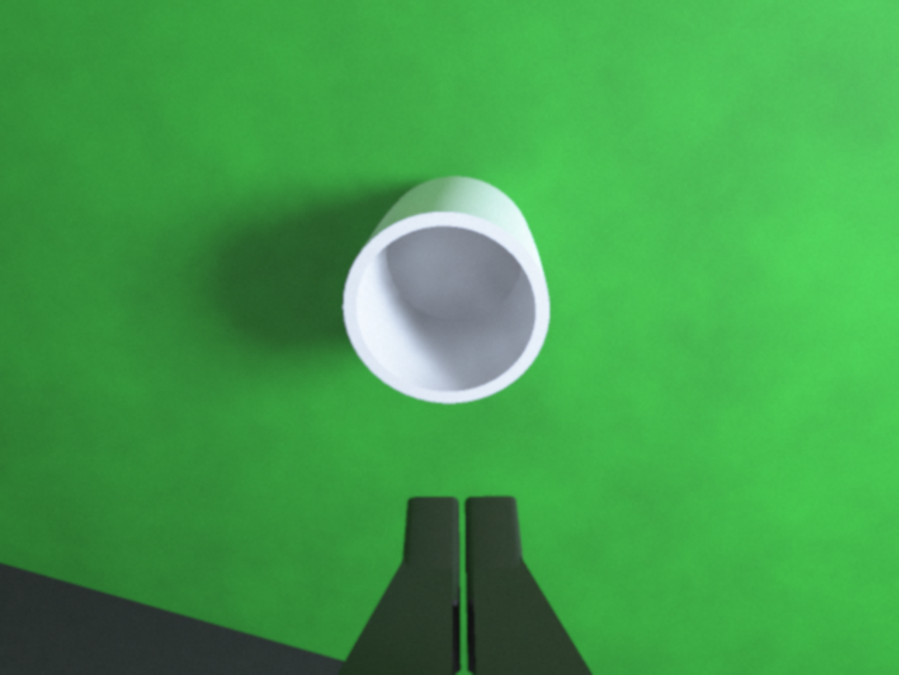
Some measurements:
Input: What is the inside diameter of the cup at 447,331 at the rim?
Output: 6 centimeters
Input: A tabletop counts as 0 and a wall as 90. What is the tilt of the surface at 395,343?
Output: 89 degrees
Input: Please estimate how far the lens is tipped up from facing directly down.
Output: 25 degrees
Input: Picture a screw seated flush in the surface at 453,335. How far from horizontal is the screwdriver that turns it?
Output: 3 degrees
